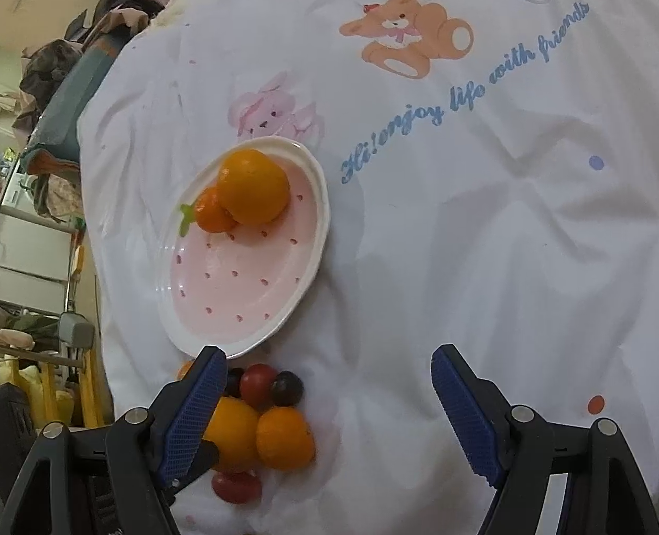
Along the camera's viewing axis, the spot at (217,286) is 281 mm out.
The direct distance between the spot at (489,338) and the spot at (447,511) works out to 98 mm.
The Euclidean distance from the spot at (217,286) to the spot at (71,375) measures 2182 mm.
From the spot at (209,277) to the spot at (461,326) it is 225 mm.
